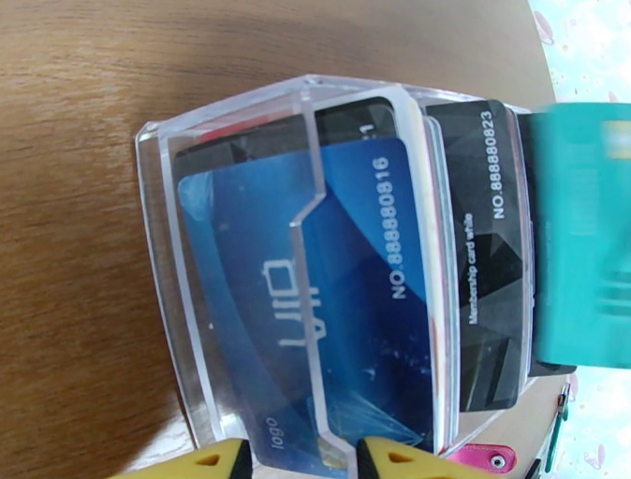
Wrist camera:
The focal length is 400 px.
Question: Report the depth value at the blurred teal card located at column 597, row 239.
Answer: 3.6 inches.

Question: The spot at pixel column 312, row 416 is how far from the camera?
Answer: 3.3 inches.

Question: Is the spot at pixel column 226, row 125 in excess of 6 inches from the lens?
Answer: Nope.

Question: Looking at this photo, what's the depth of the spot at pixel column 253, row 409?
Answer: 3.5 inches.

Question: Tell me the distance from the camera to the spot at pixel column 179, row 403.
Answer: 3.8 inches.

